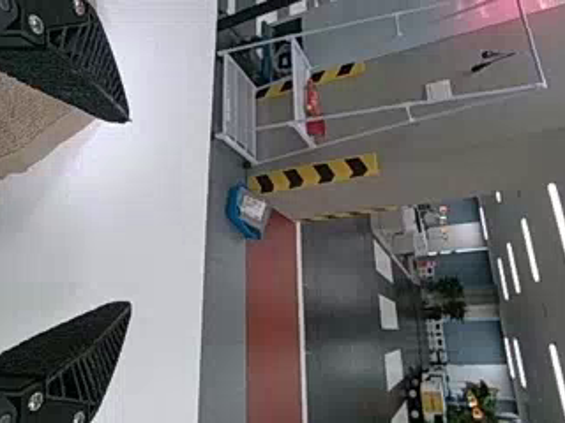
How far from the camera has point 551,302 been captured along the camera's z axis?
6.553 m

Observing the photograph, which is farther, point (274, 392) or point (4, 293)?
point (274, 392)

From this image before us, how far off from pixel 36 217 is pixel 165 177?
0.489ft

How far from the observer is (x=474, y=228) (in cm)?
1205.2

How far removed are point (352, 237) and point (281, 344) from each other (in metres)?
2.807

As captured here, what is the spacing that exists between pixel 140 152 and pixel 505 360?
1364.0 centimetres

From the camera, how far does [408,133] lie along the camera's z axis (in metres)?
2.050

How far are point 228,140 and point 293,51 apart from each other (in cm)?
60.1

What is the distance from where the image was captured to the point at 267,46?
2.617 meters

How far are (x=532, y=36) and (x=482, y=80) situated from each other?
0.281m

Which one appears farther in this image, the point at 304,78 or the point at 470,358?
the point at 470,358

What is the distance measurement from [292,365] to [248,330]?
0.709 meters

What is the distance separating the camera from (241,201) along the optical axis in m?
2.132

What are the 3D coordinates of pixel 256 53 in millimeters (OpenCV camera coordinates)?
(-185, -1135, 2739)

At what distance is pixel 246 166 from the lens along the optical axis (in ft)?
7.910

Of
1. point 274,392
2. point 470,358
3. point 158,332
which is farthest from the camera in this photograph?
point 470,358

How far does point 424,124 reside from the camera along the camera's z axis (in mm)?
2030

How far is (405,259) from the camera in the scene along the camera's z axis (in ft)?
35.262

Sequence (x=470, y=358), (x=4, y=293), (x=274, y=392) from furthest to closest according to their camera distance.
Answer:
1. (x=470, y=358)
2. (x=274, y=392)
3. (x=4, y=293)

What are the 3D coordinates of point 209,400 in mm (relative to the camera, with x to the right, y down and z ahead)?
(-335, 866, 1741)

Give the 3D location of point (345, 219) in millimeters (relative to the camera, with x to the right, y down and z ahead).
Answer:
(802, 101, 4939)

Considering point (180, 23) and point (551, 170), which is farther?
point (551, 170)

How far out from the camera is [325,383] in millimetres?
3302
